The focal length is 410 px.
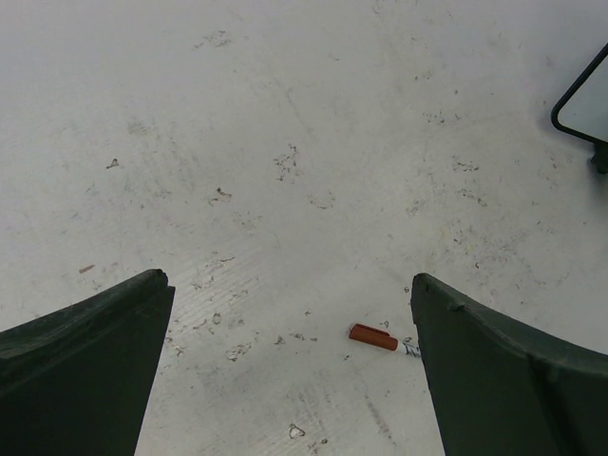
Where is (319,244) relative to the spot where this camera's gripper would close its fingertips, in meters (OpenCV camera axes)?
(0.020, -0.004, 0.220)

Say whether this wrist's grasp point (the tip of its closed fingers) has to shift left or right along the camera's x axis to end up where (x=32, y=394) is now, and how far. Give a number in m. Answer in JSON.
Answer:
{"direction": "left", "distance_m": 0.044}

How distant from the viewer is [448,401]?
109 millimetres

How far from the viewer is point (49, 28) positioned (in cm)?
37.3

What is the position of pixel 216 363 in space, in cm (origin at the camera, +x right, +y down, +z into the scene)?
(-7.1, 10.9, 33.0)

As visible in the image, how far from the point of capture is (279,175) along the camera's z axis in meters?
0.378

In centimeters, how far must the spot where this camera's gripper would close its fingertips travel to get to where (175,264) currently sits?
21.9

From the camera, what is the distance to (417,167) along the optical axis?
0.405m

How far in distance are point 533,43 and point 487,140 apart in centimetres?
14.7

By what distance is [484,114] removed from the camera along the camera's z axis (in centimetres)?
43.4

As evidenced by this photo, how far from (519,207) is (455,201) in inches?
2.77

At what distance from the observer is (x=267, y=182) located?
374 mm

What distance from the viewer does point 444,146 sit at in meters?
0.417

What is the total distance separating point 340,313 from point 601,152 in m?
0.327

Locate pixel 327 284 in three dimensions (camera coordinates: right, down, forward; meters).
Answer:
(0.021, 0.050, 0.361)

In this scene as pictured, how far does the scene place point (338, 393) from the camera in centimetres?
34.1

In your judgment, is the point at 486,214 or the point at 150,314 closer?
the point at 150,314

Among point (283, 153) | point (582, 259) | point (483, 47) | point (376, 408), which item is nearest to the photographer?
point (376, 408)

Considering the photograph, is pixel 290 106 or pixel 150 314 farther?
pixel 290 106

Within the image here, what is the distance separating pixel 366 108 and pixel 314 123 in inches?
2.23

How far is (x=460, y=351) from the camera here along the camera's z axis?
0.329 ft

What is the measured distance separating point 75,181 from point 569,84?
0.525 m

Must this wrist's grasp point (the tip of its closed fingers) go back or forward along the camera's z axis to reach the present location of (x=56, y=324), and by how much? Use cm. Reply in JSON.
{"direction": "back", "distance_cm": 5.8}

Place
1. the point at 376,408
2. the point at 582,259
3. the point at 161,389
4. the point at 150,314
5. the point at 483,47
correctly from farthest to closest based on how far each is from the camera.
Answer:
the point at 483,47 > the point at 582,259 > the point at 376,408 > the point at 161,389 > the point at 150,314

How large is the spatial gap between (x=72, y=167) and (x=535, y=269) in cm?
43.7

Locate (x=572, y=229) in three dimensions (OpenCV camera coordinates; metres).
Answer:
(0.276, 0.002, 0.420)
